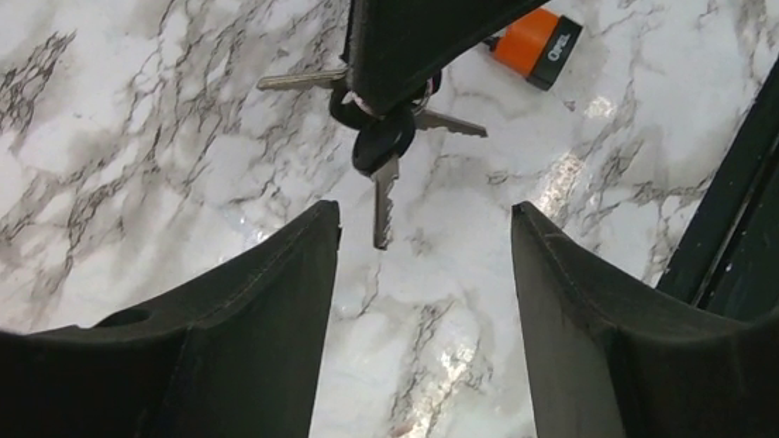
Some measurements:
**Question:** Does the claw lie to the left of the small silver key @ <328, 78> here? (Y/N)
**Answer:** N.

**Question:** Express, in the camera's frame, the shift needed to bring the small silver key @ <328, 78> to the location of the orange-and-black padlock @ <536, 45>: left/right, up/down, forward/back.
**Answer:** 8.8 centimeters to the right, 4.1 centimeters up and 17.7 centimeters forward.

